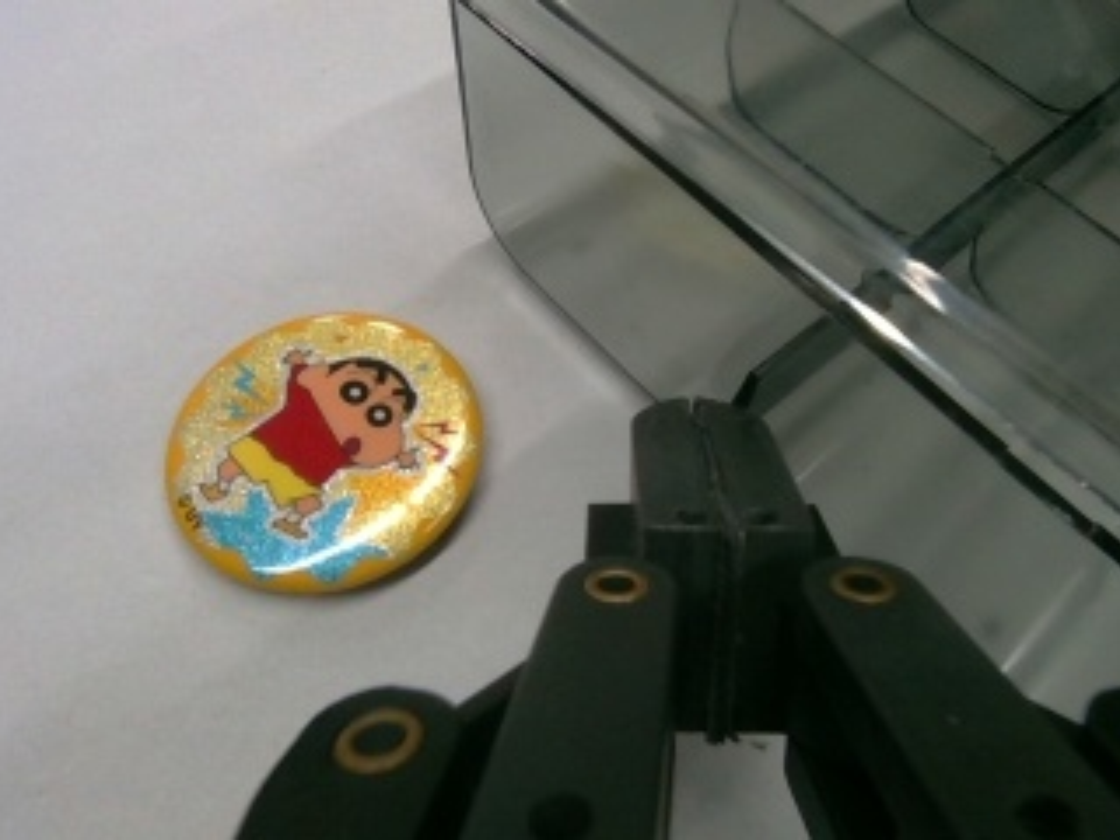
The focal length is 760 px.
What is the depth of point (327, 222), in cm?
13.3
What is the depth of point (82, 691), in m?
0.094
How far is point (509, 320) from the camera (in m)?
0.126
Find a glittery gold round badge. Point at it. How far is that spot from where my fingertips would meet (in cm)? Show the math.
Where the fingertips would meet: pixel (681, 470), depth ≈ 11.4 cm
Glittery gold round badge: pixel (323, 446), depth ≈ 10.7 cm
Ahead = object depth − fingertip depth = 10.7 − 11.4 = -0.7 cm
Right of the fingertips ≈ -5.1 cm
Down from the fingertips ≈ -0.4 cm
Straight-line distance = √(ahead² + right² + down²) = √((-0.7)² + (-5.1)² + (-0.4)²) = 5.2 cm
